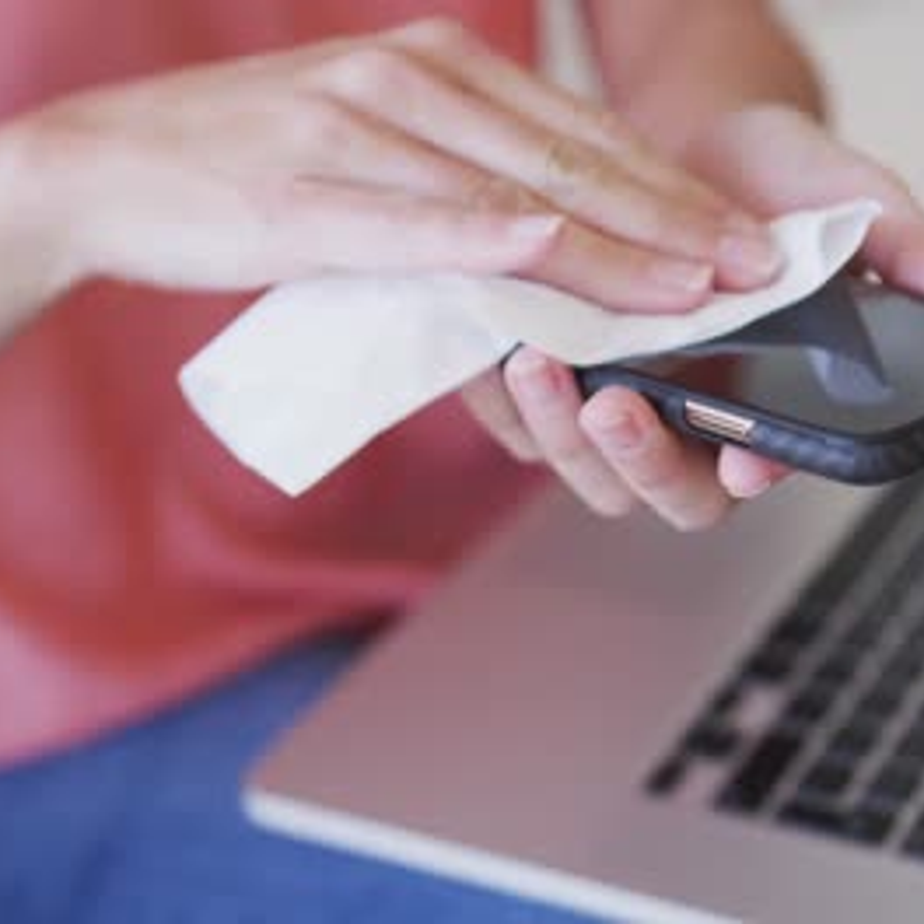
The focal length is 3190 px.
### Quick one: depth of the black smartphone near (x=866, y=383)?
67.1 centimeters

